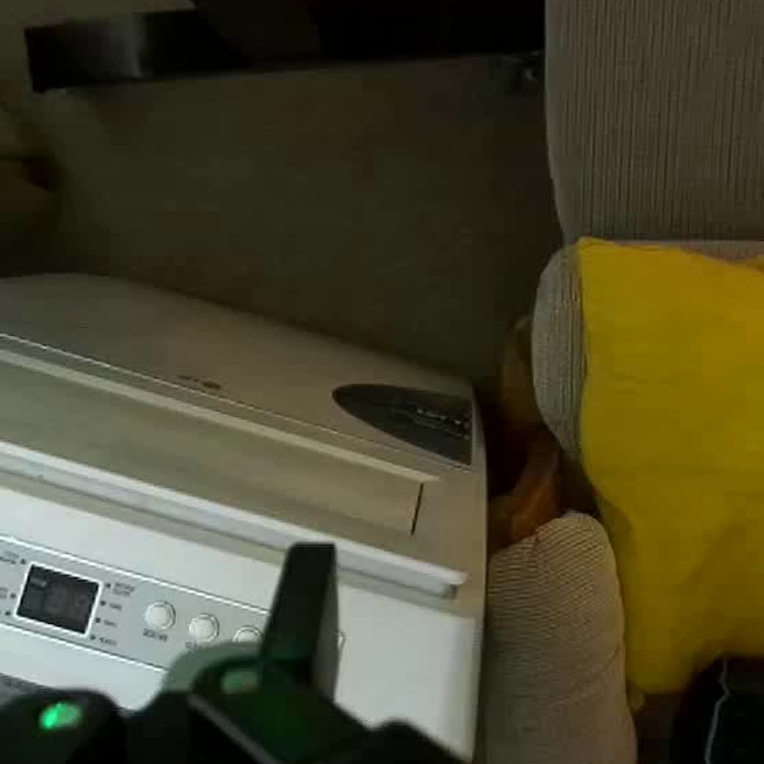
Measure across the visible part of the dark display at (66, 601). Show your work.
Real size ≈ 4.0 cm
Opposite edges: (24, 589), (92, 609)
Size in pixels = √((92 - 24)² + (609 - 589)²) = 71 px
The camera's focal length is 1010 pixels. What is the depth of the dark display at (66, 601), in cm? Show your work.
Distance = focal length · real size / size in pixels = 1010 · 4.0 / 71 = 56.9 cm
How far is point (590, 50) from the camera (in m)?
0.919
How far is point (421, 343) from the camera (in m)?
1.387
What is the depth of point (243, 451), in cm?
65.9
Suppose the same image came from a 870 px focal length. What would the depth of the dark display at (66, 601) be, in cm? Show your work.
Distance = focal length · real size / size in pixels = 870 · 4.0 / 71 = 49.0 cm
